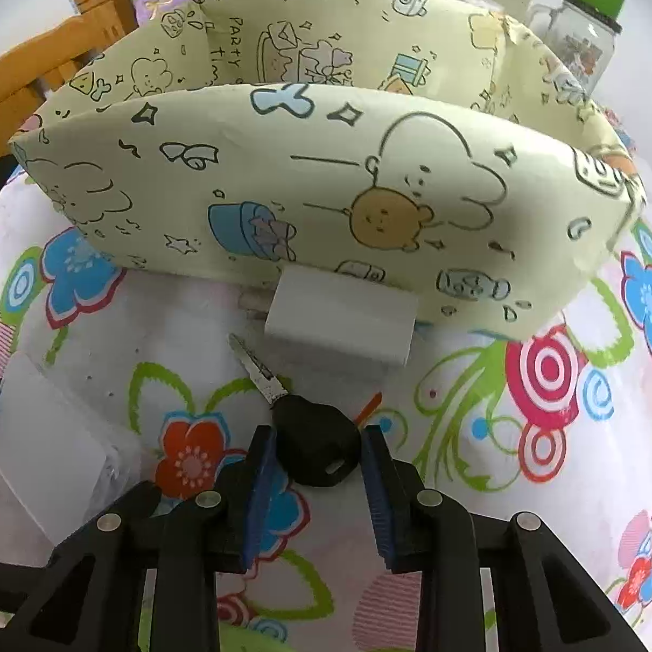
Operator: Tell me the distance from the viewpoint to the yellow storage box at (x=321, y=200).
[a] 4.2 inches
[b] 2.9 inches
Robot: b
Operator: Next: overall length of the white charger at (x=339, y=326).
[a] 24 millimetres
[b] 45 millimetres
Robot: b
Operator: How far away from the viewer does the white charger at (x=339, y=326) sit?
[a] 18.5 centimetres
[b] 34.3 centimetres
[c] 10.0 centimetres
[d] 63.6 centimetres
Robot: c
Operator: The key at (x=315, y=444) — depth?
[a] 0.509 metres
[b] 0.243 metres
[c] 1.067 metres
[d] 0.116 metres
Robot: d
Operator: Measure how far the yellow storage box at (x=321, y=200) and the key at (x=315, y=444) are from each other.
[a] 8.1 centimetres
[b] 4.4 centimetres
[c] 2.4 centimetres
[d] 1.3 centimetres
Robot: a
